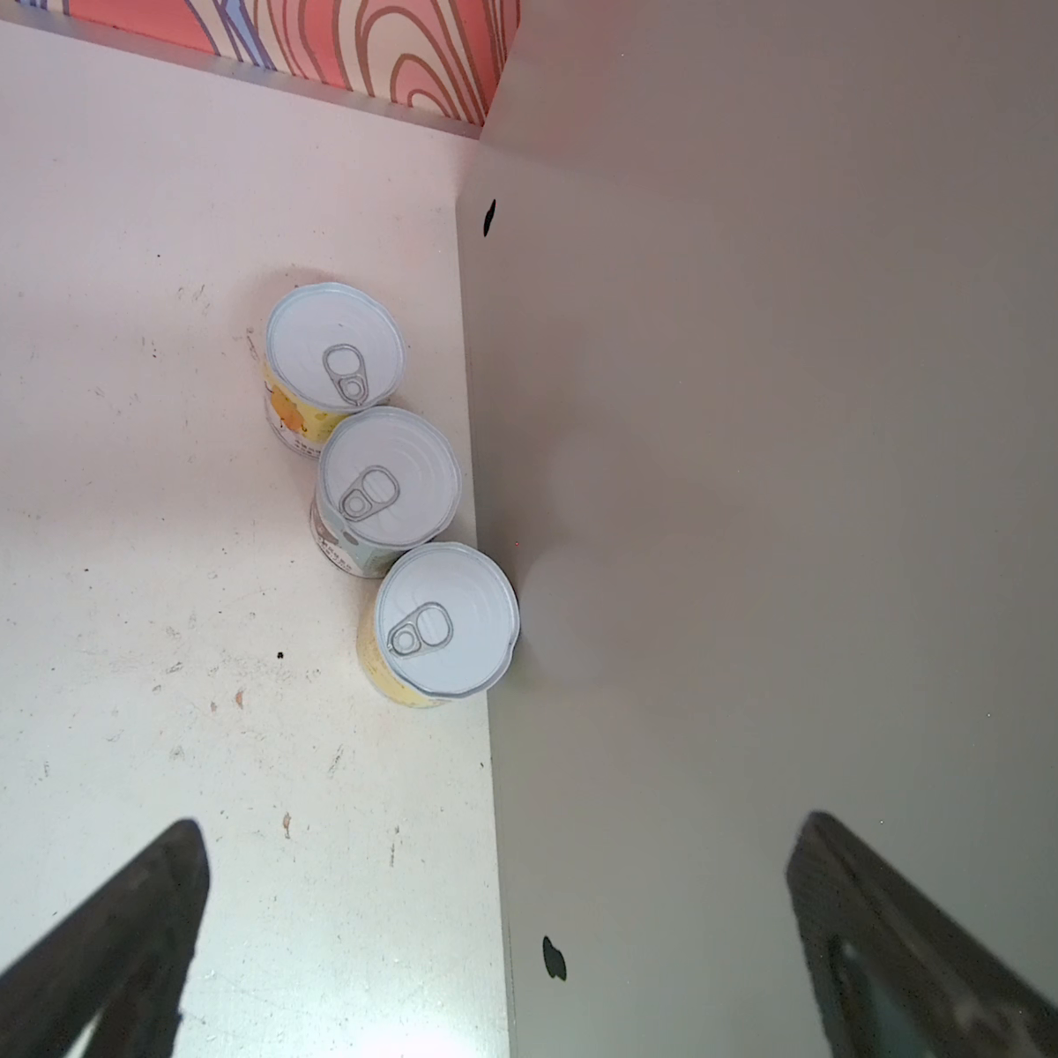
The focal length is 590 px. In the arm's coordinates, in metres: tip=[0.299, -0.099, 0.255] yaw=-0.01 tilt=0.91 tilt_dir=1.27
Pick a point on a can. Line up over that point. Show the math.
Can: pixel (334, 361)
Going straight down, the gripper lands at: (324, 805)
Error right in the picture ≈ -0.022 m
Error up in the picture ≈ 0.207 m
Picture right, in the arm's axes = (cos(yaw), sin(yaw)) = (cos(-0.01), sin(-0.01)) = (1.000, -0.010)
Picture up, in the arm's axes = (-sin(yaw), cos(yaw)) = (0.010, 1.000)
Move = error right × picture right + error up × picture up = -0.022 × (1.000, -0.010) + 0.207 × (0.010, 1.000) = (-0.020, 0.207) m
New position = tip + move = (0.299, -0.099) + (-0.020, 0.207) = (0.279, 0.108) m
Distance to move = √((-0.020)² + 0.207²) = 0.208 m
Lined up already (within 0.02 m)? 0.208 ≥ 0.02, so no
